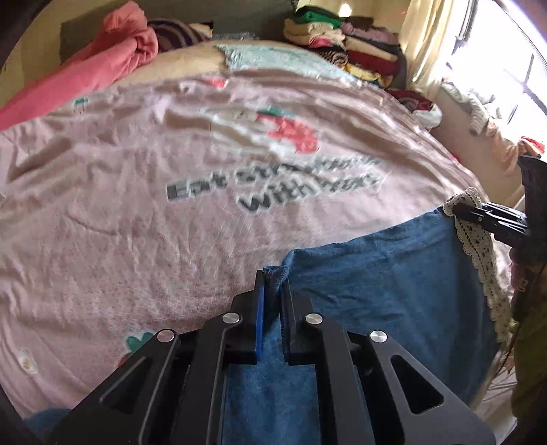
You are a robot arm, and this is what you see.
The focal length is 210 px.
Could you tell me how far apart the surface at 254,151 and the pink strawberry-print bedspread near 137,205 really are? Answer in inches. Roughly 5.0 in.
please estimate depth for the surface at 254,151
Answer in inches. Roughly 8.2 in.
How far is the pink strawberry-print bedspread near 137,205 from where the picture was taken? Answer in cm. Roughly 15.1 cm.
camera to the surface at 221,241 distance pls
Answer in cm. Roughly 14.9 cm.
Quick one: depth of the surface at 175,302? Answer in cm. Roughly 11.9 cm.
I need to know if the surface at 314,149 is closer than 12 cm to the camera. No.
